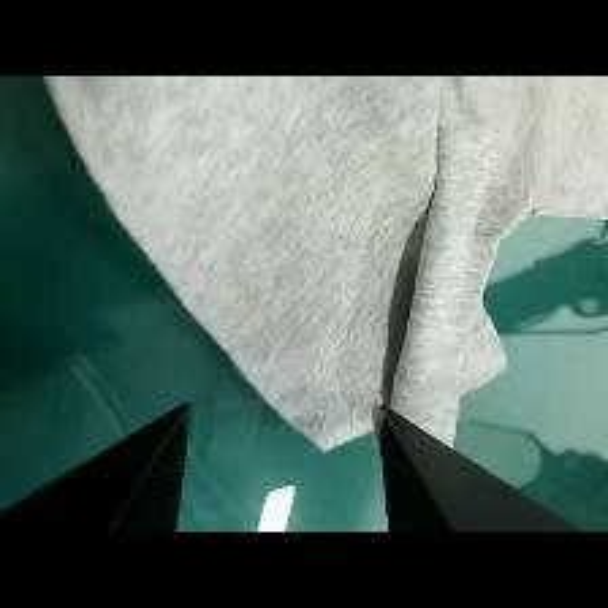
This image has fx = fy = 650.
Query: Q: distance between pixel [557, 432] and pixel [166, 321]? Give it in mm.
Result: 258 millimeters
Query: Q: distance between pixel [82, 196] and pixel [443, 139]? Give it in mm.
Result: 120 millimeters
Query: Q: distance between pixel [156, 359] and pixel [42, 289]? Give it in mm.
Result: 41 millimeters
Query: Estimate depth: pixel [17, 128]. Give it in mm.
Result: 145 millimeters
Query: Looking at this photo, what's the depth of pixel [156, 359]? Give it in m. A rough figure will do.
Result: 0.19 meters
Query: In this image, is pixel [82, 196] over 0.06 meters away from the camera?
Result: yes
